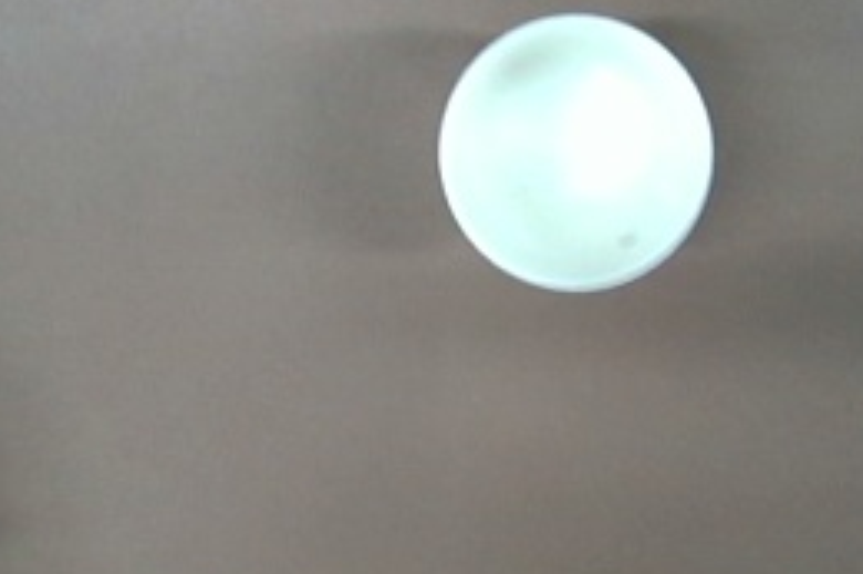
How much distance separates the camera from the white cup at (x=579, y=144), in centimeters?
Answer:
38 cm.
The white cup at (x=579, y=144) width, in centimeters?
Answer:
8 cm.
